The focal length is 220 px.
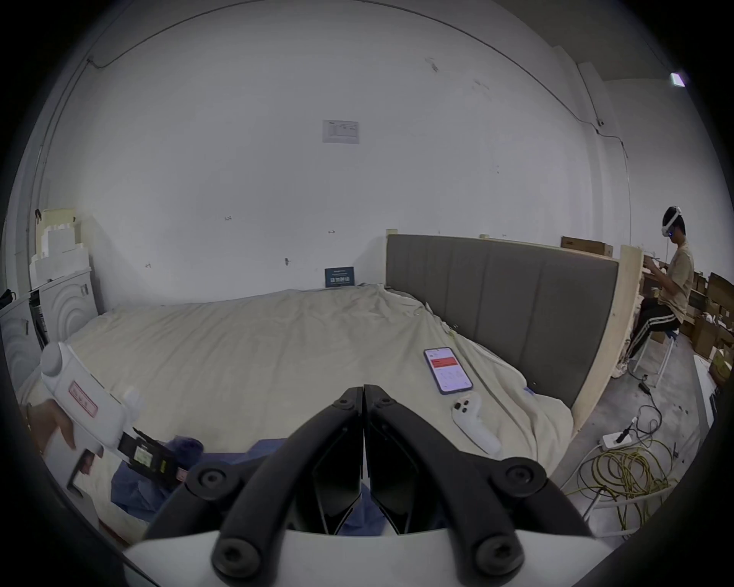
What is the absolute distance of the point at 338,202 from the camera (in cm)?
118.9

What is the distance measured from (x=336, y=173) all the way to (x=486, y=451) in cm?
135.5

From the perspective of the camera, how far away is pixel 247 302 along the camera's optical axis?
1.02 m

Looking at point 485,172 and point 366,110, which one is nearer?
point 366,110

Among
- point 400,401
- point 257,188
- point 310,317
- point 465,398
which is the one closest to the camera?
point 465,398

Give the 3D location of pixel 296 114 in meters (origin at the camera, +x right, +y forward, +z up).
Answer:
(-0.423, 0.957, 1.071)

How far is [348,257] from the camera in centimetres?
129.4

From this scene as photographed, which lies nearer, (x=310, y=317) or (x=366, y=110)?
(x=310, y=317)

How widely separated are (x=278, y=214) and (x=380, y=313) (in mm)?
817

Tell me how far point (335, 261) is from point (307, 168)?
580 millimetres

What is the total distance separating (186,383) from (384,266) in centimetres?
119.5

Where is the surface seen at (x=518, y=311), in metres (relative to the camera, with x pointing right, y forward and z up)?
(0.333, 0.403, -0.039)

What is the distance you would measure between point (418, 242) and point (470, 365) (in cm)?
53.8

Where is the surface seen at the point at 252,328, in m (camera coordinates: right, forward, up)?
(-0.419, 0.719, -0.124)

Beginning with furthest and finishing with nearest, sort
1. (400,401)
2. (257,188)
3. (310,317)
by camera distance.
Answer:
(257,188)
(310,317)
(400,401)

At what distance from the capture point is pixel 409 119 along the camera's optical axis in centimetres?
113.9

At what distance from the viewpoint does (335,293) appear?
1120 mm

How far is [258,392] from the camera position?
418 mm

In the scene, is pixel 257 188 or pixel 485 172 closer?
pixel 257 188

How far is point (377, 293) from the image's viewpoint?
104.1 cm

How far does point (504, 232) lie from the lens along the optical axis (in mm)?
1594

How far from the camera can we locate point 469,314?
0.57m

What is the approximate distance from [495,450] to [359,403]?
33.5 centimetres
